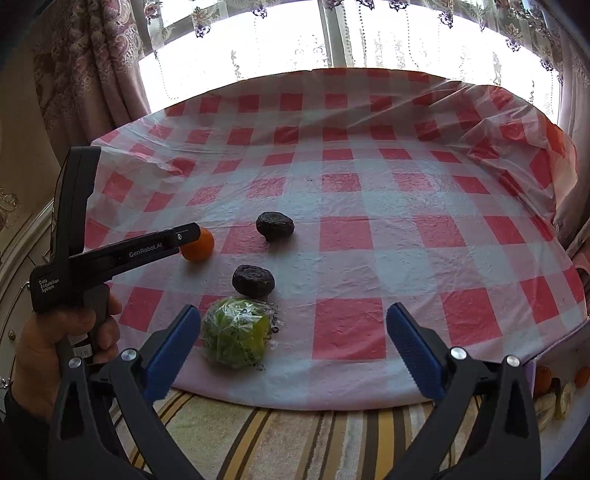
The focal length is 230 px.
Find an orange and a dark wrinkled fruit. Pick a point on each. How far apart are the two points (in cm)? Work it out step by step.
Orange: pixel (199, 250), depth ~ 23.4 cm
Dark wrinkled fruit: pixel (254, 282), depth ~ 18.1 cm
Gap in the image plane ~ 7.5 cm
Depth gap = 23.4 - 18.1 = 5.3 cm
Straight-line distance = sqrt(gap in the image plane**2 + depth gap**2) = sqrt(7.5**2 + 5.3**2) = 9.2 cm
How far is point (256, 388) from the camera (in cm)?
14.1
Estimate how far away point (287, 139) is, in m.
0.486
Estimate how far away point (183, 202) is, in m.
0.363
